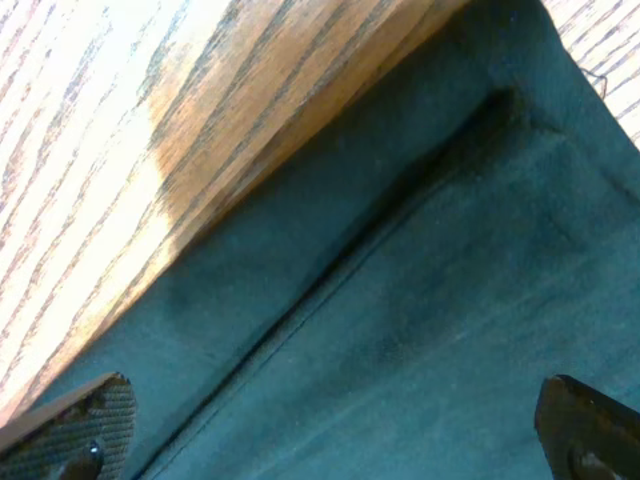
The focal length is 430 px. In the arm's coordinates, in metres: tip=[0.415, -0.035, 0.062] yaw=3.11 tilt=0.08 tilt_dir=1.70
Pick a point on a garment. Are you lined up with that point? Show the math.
Garment: pixel (464, 255)
Spot straight below the gripper: (333, 243)
Gap right in the picture ≈ 0.047 m
Gap up in the picture ≈ -0.005 m
Picture right, in the arm's axes = (cos(yaw), sin(yaw)) = (cos(3.11), sin(3.11)) = (-1.000, 0.032)
Picture up, in the arm's axes = (-sin(yaw), cos(yaw)) = (-0.032, -1.000)
Move = gap right * picture right + gap up * picture up = 0.047 * (-1.000, 0.032) + (-0.005) * (-0.032, -1.000) = (-0.047, 0.007) m
New position = tip + move = (0.415, -0.035) + (-0.047, 0.007) = (0.368, -0.028) m
Distance to move = sqrt((-0.047)^2 + 0.007^2) = 0.048 m
Lined up (within 0.02 m)? 0.048 >= 0.02, so no
